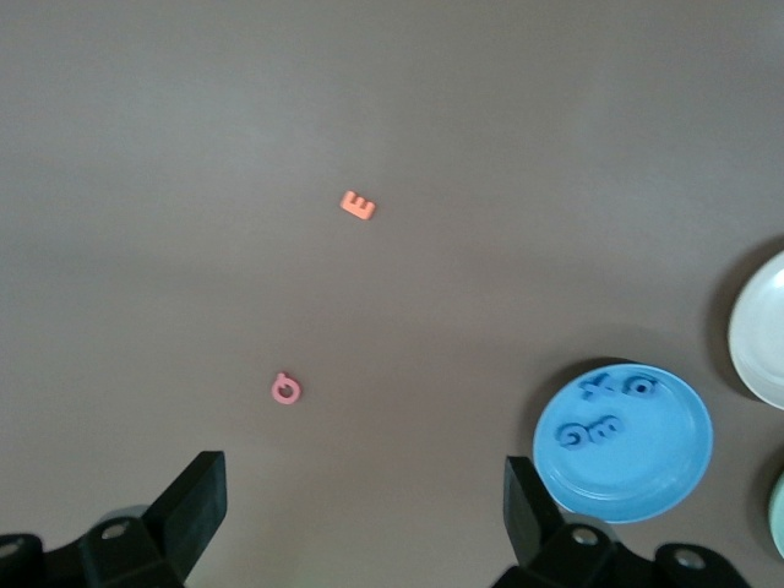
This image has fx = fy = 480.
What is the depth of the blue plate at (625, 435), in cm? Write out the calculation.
True span: about 19.6 cm
Edge pixels: (534, 443), (712, 443)
Span in the image = 712 - 534 = 178 px
Depth = focal length * true span / span in the image = 480 * 19.6 / 178 = 52.9 cm
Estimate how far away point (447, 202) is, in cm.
51.1
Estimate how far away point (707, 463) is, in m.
0.53
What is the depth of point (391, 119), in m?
0.50
